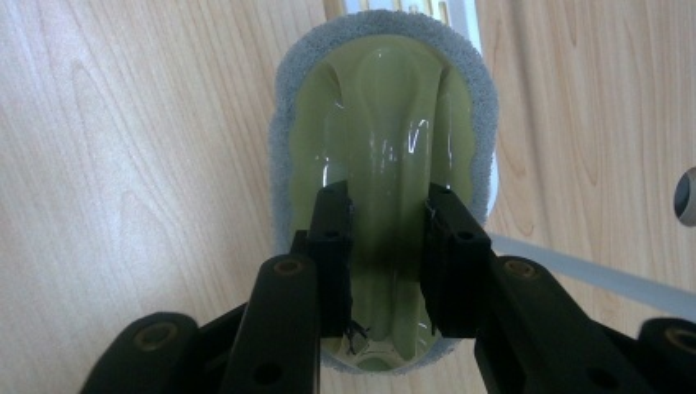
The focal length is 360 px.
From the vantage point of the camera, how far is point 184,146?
0.17 meters

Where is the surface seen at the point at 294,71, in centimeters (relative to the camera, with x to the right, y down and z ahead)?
(-1.6, -3.8, 11.0)

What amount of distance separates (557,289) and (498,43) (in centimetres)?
19.7

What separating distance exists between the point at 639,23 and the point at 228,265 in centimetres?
31.5

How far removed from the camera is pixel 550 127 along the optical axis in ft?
0.78

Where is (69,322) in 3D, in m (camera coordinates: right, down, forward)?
(-0.130, 0.059, 0.166)

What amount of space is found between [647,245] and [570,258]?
80mm

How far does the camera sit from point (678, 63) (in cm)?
26.5

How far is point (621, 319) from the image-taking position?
283 millimetres

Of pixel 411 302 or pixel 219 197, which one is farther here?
pixel 219 197

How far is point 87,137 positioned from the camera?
0.16 metres

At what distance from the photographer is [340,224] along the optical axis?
0.08 meters

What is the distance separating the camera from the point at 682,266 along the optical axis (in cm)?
29.8

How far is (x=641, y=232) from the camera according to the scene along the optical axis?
278 mm

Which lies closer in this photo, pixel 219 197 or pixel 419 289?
pixel 419 289

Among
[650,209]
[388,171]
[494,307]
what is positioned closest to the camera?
[494,307]
